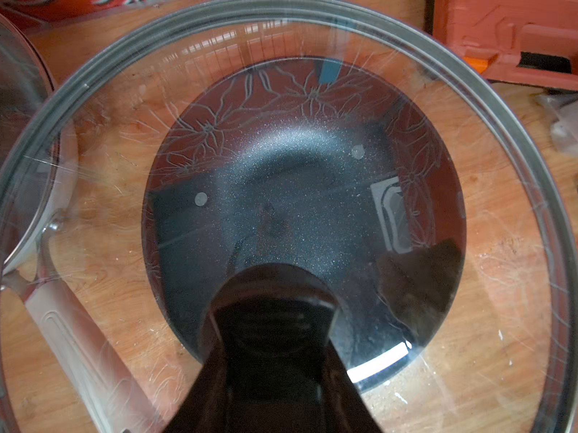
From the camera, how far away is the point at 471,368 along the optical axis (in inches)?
12.90

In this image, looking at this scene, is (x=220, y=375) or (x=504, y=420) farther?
(x=504, y=420)

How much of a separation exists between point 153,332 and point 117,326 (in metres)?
0.041

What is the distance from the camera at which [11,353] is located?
0.286m

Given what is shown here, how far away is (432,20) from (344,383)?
1.506 feet

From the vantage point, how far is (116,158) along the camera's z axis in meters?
0.312

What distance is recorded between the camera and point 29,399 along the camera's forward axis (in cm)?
28.5

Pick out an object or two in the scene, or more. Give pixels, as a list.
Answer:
- black handle [271,318]
- black frying pan [297,179]

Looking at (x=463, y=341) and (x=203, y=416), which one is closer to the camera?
(x=203, y=416)

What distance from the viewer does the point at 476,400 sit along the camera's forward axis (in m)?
0.325

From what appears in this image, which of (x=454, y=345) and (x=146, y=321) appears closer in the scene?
(x=146, y=321)

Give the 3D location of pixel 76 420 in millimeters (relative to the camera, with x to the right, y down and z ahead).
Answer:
(-263, 236, 288)

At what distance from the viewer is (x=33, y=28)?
12.40 inches

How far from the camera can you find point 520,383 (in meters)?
0.329

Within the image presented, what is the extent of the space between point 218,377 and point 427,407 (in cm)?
35.2

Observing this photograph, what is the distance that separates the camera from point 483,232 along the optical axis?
0.340 m

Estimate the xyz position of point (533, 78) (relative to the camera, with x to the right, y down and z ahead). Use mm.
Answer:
(295, -157, 309)

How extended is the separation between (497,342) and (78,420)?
53.3 cm
